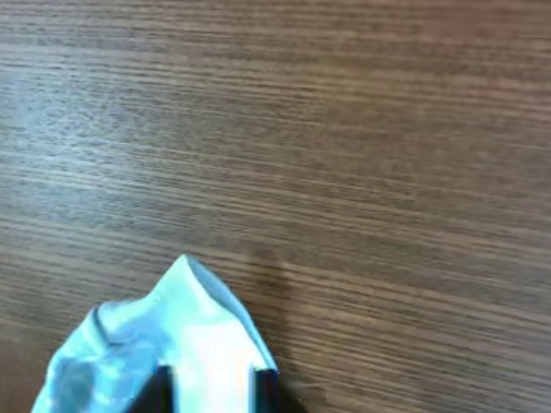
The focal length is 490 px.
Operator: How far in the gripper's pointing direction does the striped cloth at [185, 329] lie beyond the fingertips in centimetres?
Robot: 6.9 cm.
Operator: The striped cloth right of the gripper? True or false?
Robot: False.
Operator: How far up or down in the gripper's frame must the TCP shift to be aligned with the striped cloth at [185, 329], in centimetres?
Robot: Down 4.1 cm.
